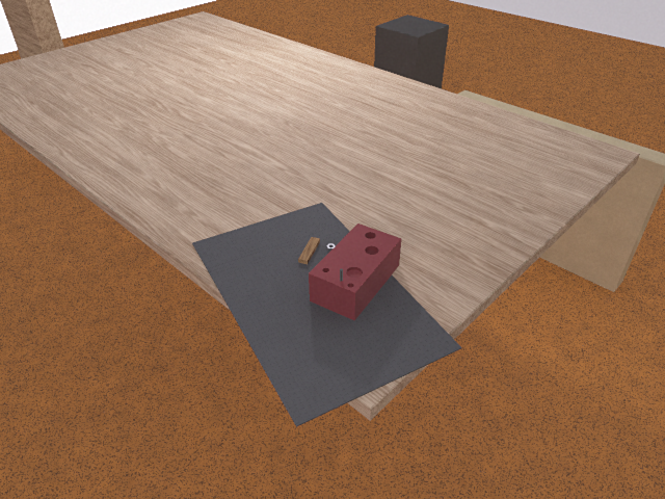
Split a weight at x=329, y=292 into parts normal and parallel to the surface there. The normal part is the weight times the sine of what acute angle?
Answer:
Approx. 0°.
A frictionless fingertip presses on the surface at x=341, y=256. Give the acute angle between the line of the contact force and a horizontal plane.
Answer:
Approx. 90°.
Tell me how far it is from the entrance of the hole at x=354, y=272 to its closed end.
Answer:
Approx. 0.5 centimeters.
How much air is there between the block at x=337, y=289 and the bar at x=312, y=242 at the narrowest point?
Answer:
Approx. 5.2 centimeters.
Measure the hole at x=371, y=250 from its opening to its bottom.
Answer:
Approx. 0.8 centimeters.
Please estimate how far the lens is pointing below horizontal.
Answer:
Approx. 39°.
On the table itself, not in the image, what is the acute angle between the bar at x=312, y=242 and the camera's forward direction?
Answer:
Approx. 18°.
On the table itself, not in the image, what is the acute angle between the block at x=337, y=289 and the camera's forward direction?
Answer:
Approx. 32°.
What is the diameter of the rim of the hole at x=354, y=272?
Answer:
Approx. 2.4 centimeters.
